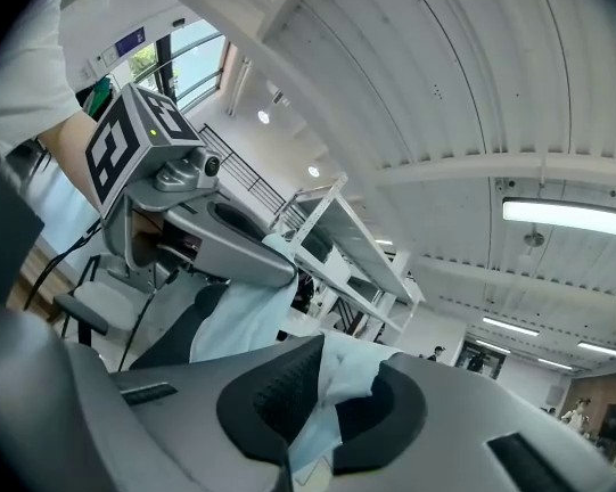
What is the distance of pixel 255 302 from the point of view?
14.5cm

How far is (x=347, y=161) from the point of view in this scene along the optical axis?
1.790 metres

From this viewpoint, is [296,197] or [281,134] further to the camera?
[281,134]

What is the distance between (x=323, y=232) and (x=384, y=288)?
5.253 ft

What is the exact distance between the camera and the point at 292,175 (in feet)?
23.747

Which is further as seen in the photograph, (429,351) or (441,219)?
(429,351)

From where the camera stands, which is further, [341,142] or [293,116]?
[293,116]

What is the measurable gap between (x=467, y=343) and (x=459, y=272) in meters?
4.158

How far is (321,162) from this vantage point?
21.990 ft

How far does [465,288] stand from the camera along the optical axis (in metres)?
2.657

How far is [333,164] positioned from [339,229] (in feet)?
19.224

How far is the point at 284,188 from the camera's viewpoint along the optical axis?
285.45 inches

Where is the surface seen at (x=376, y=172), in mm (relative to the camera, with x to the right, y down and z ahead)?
(824, -912, 1922)

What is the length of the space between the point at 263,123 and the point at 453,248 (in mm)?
7741

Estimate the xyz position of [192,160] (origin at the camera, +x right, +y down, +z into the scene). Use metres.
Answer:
(-0.103, -0.075, 0.131)

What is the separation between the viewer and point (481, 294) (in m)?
2.404

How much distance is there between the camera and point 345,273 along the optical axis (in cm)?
441.2
